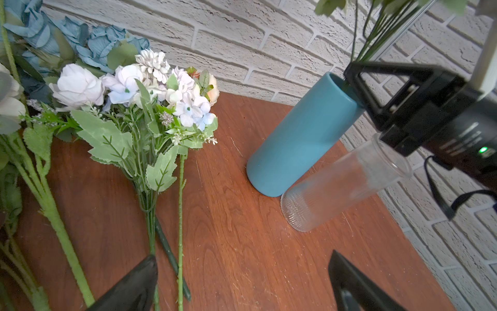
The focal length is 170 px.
Q: If the blue vase slid steadily rightward across the picture while the white flower at (78, 89) stayed put, would their side-to-side gap shrink at first?
A: no
Q: If the robot pushed the green leaf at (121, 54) sideways toward the blue vase, would it push to the right or left, as seen by the camera?
A: right
Q: Would turning the camera left reduce the error in centring the green leaf?
A: yes
Q: As a diptych made by cutting this image in two, which panel omits the white flower at (78, 89), left or right?
A: right
